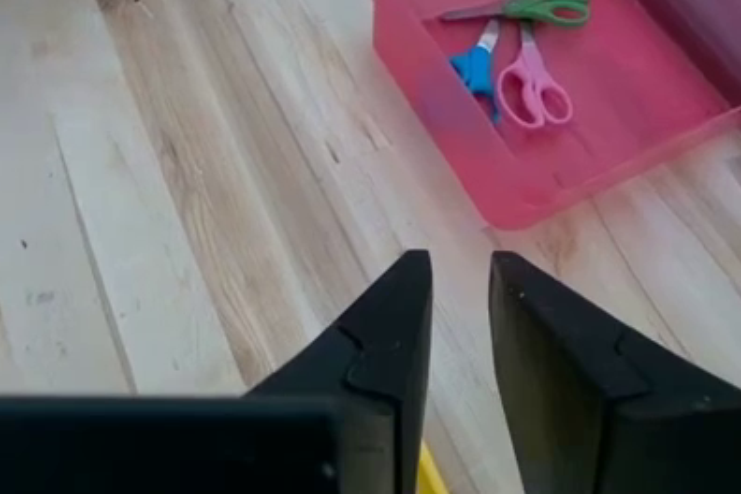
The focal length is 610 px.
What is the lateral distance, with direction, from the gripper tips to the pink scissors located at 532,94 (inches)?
right 3.0in

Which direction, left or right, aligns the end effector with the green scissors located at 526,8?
right

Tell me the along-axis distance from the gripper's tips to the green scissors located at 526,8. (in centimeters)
roughly 37.3cm

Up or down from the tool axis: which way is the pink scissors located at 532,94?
down

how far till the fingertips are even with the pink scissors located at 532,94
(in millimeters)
roughly 308mm

